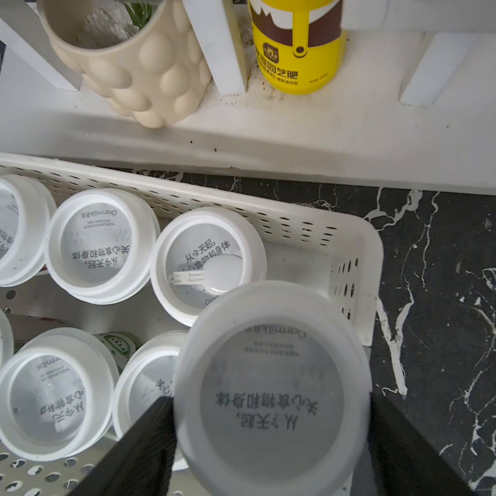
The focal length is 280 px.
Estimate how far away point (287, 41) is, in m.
0.183
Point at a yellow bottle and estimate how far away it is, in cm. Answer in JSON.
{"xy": [299, 35], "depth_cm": 17.7}
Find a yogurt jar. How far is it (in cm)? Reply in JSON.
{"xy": [261, 422], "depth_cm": 7.9}
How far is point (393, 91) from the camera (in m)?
0.233
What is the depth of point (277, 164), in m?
0.236
